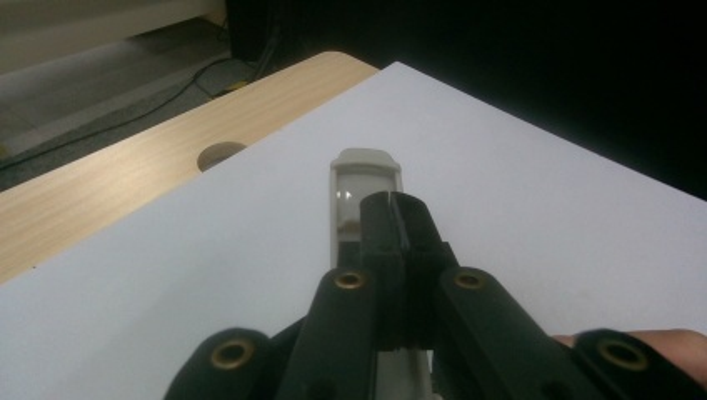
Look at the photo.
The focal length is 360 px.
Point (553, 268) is 4.8 centimeters above the tabletop.
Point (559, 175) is 4.7 centimeters above the tabletop.
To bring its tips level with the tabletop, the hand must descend 16.1 centimeters.
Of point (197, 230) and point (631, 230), point (197, 230) is lower.
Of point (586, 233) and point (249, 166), point (586, 233) is higher.
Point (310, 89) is 0.0 centimeters above the tabletop.
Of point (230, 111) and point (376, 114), point (230, 111) is lower.
